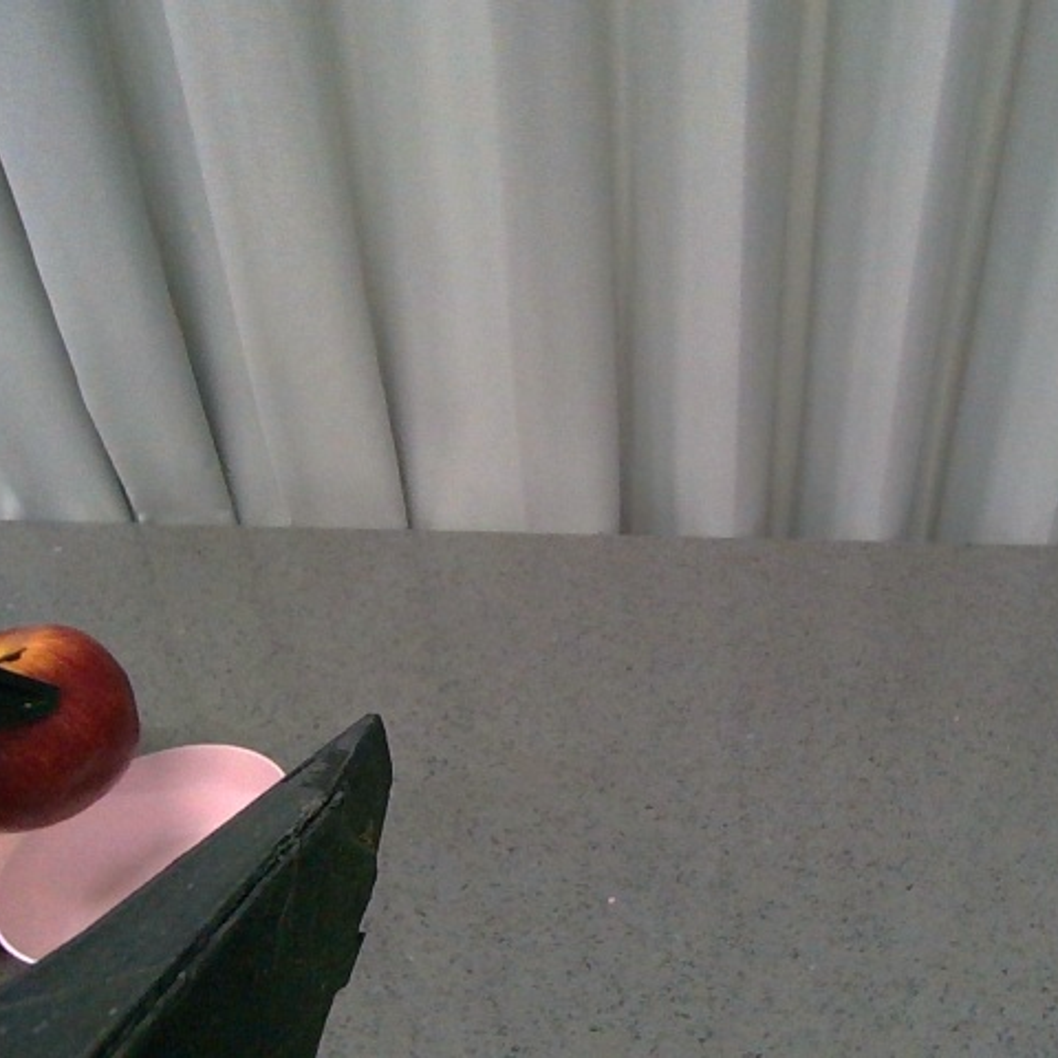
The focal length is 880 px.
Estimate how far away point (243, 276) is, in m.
0.595
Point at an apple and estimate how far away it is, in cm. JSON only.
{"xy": [25, 776], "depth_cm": 30.1}
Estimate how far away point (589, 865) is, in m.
0.434
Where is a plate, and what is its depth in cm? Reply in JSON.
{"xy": [73, 869], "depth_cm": 40.8}
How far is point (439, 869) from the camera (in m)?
0.432
